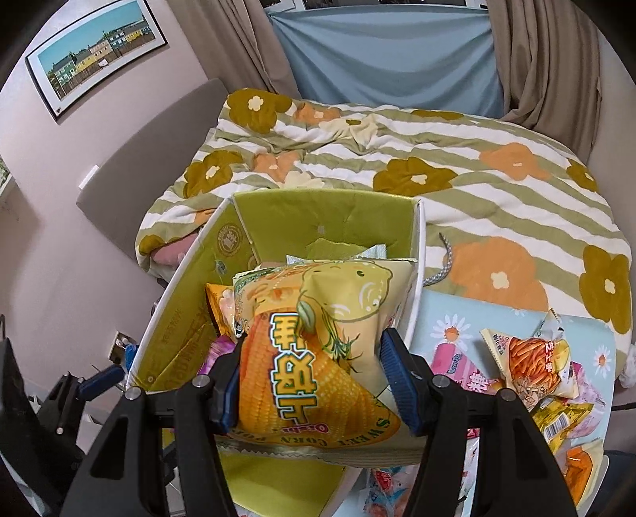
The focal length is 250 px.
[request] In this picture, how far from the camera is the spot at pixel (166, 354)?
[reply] roughly 24.1 cm
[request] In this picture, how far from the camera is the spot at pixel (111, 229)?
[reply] roughly 80.3 cm
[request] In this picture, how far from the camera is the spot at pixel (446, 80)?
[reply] roughly 86.1 cm
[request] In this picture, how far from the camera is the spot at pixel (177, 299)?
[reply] roughly 25.3 cm
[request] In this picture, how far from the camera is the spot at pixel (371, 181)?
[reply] roughly 68.4 cm
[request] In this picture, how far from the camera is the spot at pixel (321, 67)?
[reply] roughly 103.5 cm
